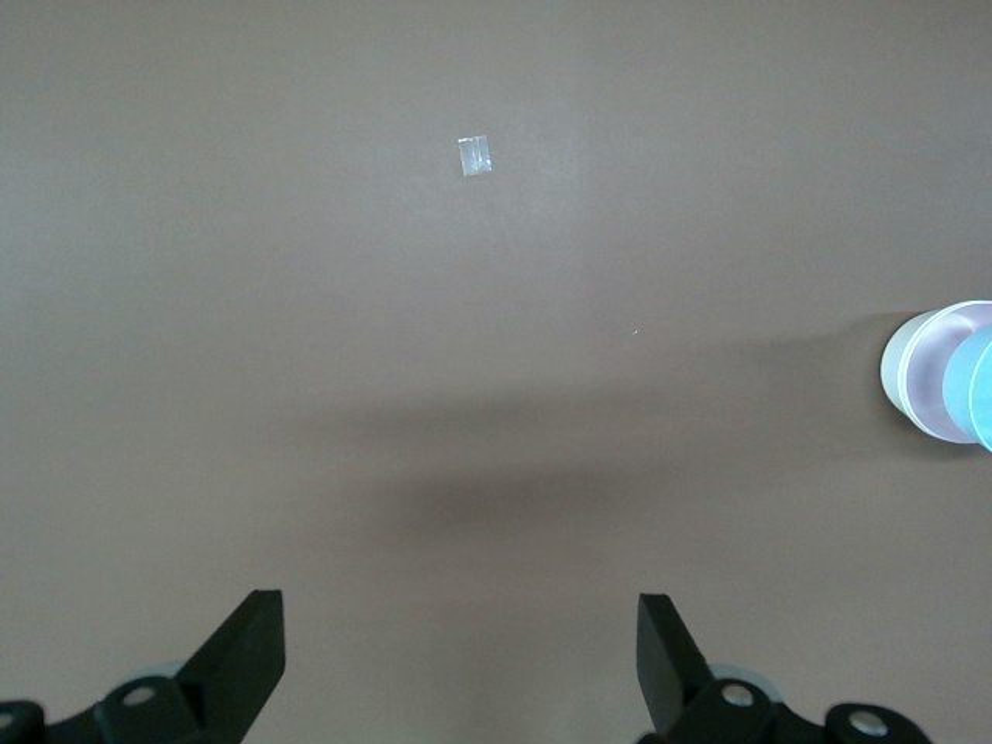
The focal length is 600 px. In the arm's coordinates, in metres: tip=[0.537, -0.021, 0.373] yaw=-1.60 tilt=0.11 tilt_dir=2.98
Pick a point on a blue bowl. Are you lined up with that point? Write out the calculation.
Blue bowl: pixel (969, 368)
Going straight down, the gripper lands at: (495, 364)
Gap right in the picture ≈ 0.339 m
Gap up in the picture ≈ 0.011 m
Picture right, in the arm's axes = (cos(yaw), sin(yaw)) = (cos(-1.60), sin(-1.60)) = (-0.029, -1.000)
Picture up, in the arm's axes = (-sin(yaw), cos(yaw)) = (1.000, -0.029)
Move = gap right · picture right + gap up · picture up = 0.339 · (-0.029, -1.000) + 0.011 · (1.000, -0.029) = (0.001, -0.339) m
Goal = tip + move = (0.537, -0.021) + (0.001, -0.339) = (0.538, -0.360) m
Distance to move = √(0.001² + (-0.339)²) = 0.339 m
Lined up (within 0.02 m)? 0.339 ≥ 0.02, so no
